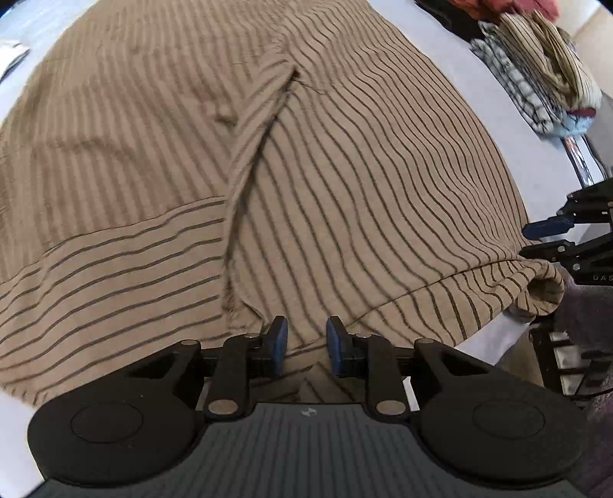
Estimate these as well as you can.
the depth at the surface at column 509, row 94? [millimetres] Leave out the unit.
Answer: 341
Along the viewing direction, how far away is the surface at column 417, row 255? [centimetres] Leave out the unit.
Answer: 17.9
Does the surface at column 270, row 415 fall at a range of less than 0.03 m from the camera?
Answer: No.
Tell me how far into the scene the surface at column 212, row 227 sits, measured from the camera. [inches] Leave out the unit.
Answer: 6.4
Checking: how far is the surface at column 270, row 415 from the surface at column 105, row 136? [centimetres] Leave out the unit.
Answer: 23.1
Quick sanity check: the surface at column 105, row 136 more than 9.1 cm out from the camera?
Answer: Yes.
